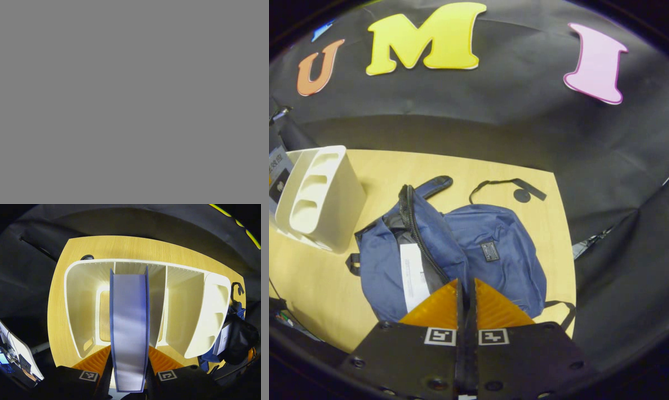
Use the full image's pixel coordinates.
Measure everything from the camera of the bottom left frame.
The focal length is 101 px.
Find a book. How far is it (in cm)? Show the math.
Position in the image: (129, 329)
Endpoints: (110, 330), (149, 330)
Size in pixels = 149 - 110 = 39 px
Physical size ≈ 3.9 cm
Depth = focal length · physical size / size in pixels = 101 · 3.9 / 39 = 10.1 cm
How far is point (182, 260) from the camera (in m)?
0.328
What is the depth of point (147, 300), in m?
0.097
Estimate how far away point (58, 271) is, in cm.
30.4
